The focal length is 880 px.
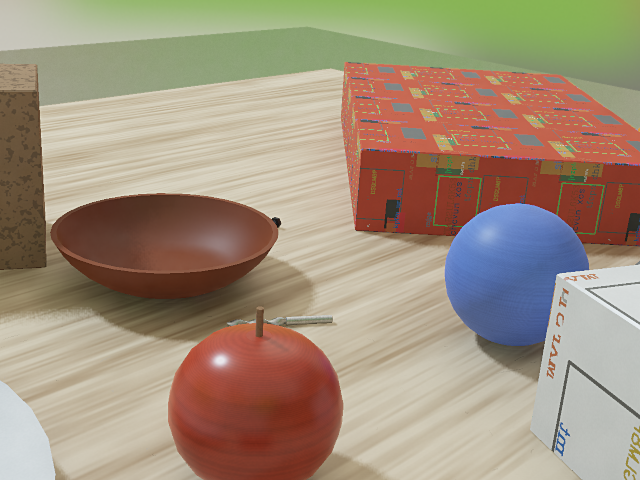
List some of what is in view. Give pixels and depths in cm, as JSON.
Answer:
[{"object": "box", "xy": [485, 151], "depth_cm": 54.5}, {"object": "bowl", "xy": [164, 243], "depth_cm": 49.8}]

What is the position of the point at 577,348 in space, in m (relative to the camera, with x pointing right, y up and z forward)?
(0.093, -0.039, 0.319)

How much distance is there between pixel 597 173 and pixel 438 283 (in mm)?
135

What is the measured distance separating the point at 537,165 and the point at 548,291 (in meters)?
0.172

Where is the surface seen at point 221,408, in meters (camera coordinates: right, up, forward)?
(-0.031, -0.053, 0.276)

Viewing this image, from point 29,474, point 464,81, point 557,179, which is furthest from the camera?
point 464,81

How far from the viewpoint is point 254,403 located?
0.275m

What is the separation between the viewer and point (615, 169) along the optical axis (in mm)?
539

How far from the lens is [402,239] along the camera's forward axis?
1.784ft

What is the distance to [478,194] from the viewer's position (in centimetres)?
54.4

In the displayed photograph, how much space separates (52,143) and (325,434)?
0.481 m

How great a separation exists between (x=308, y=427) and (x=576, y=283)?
112 mm

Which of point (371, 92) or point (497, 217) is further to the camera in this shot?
point (371, 92)

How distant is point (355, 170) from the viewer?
1.898 ft

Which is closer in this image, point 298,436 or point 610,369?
point 298,436

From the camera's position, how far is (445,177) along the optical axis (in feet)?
1.771

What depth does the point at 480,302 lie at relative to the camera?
0.392m

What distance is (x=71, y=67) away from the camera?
4.571 m
